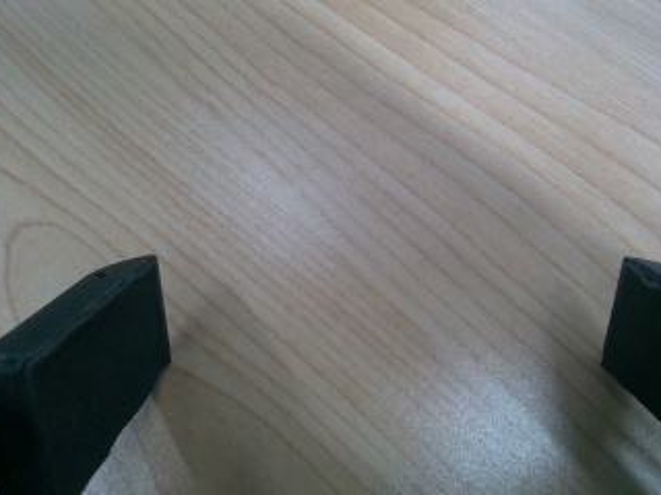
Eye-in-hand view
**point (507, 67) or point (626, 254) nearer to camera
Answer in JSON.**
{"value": "point (626, 254)"}

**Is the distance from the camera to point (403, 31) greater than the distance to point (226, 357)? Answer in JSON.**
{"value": true}

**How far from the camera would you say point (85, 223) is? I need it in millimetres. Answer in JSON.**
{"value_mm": 113}

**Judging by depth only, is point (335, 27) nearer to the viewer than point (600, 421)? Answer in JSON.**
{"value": false}

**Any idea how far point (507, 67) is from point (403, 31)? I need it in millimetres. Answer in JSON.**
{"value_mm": 34}

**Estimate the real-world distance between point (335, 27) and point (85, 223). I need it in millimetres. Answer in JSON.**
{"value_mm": 94}

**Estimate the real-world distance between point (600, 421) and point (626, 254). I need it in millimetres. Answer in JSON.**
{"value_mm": 41}

